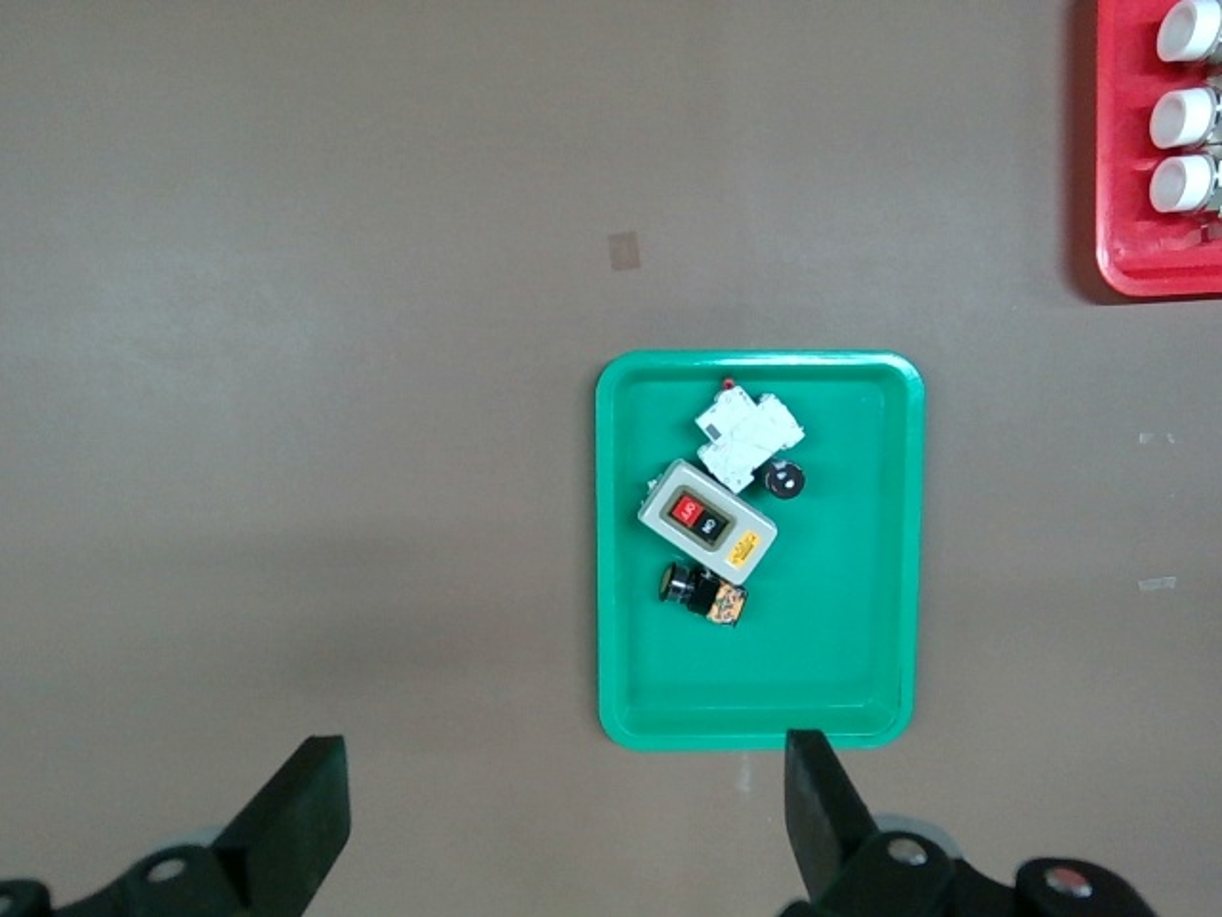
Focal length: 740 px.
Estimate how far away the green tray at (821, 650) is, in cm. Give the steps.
Physical size: about 32.8 cm
Edge pixels: (759, 352), (759, 747)
Apparent size = 747 - 352 = 395 px
Depth = focal length * physical size / apparent size = 740 * 32.8 / 395 = 61.4 cm
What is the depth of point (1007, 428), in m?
0.61
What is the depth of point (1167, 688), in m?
0.64
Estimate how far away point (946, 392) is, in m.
0.61
